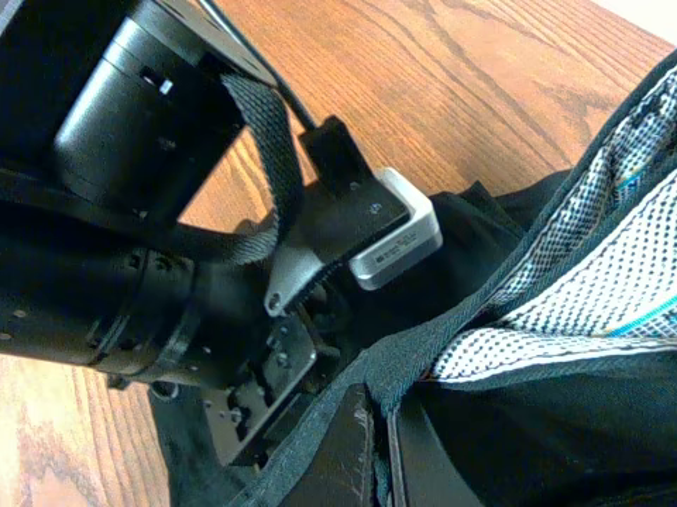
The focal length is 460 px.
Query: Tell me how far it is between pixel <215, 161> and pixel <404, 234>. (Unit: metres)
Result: ~0.077 metres
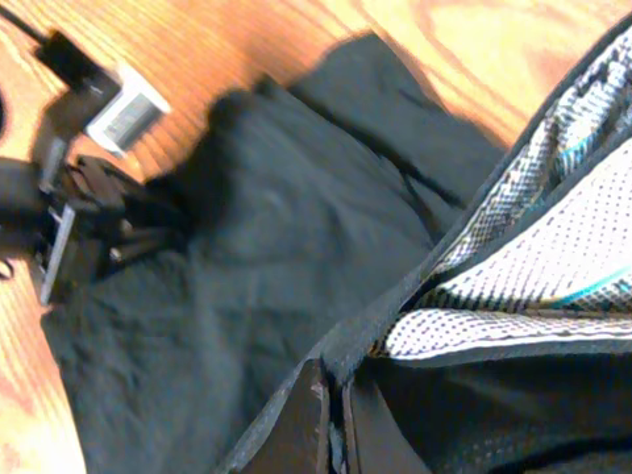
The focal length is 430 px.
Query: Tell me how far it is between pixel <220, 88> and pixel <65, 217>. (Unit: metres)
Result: ~0.188 metres
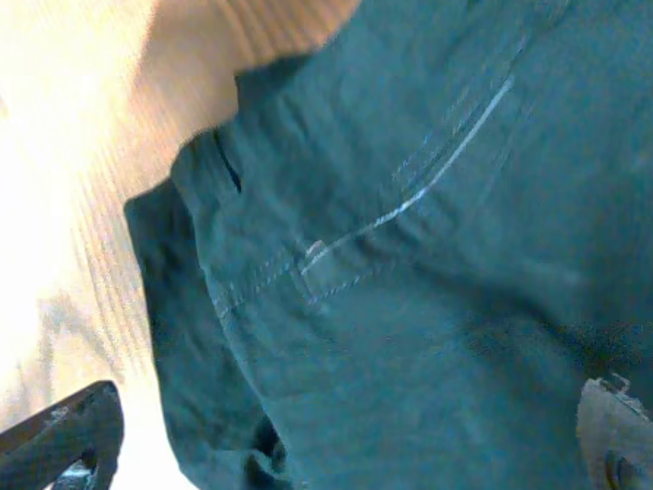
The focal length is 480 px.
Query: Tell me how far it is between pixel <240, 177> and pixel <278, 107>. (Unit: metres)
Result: ~0.045 metres
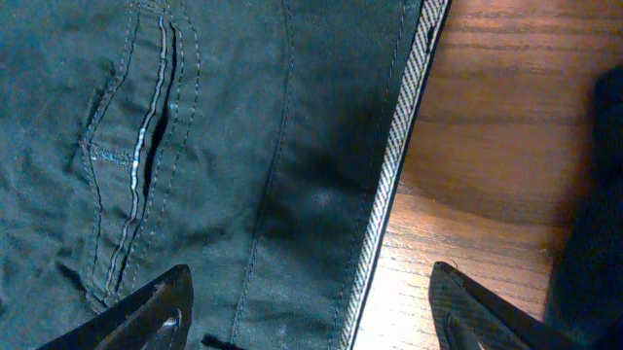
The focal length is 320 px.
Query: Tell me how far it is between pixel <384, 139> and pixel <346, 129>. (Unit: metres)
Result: ~0.017 metres
